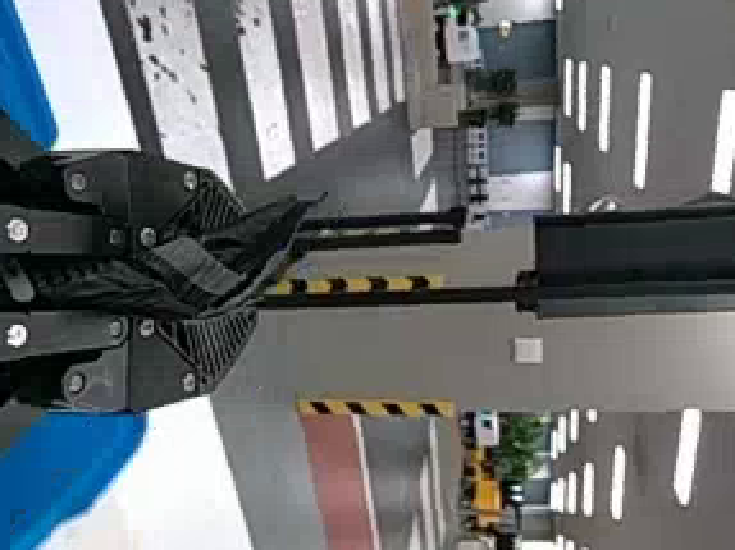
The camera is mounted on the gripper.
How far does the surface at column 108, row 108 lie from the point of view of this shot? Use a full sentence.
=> The distance between the lens and the surface at column 108, row 108 is 19.4 inches.
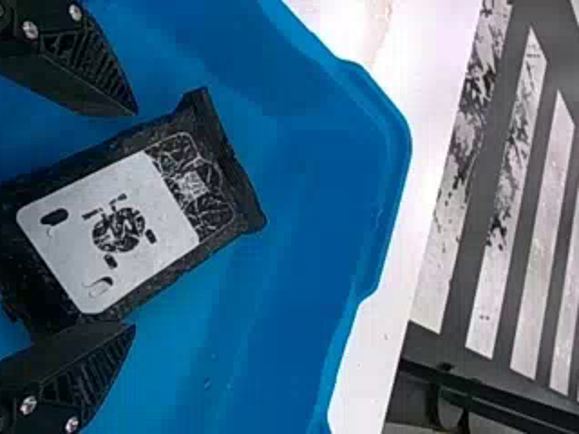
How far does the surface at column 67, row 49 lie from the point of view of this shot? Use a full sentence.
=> The distance between the lens and the surface at column 67, row 49 is 5.5 inches.
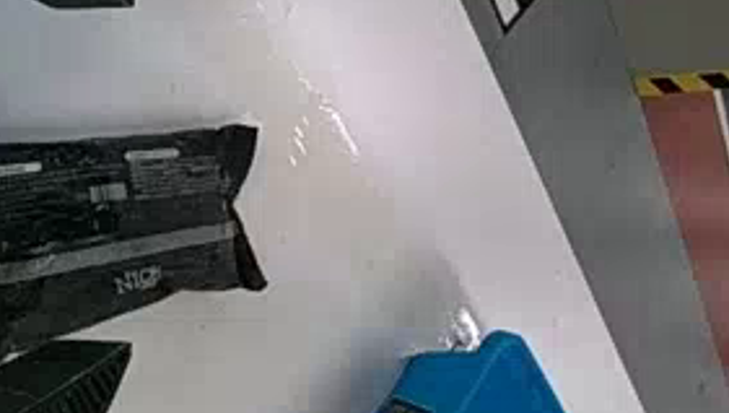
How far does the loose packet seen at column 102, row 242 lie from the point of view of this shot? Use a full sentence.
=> The distance between the lens and the loose packet seen at column 102, row 242 is 9.0 inches.
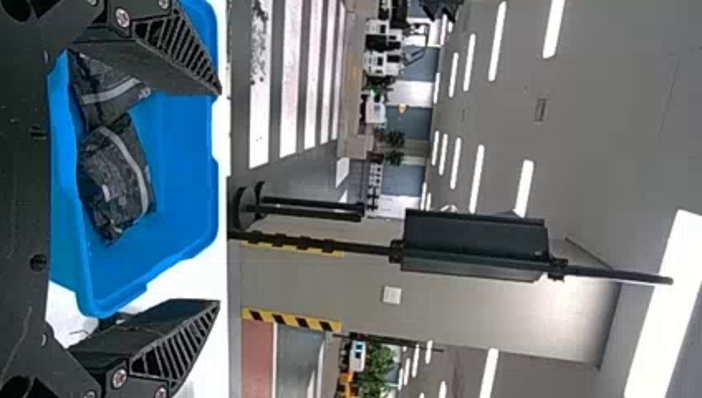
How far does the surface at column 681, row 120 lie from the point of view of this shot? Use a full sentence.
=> The distance between the lens and the surface at column 681, row 120 is 81.4 inches.
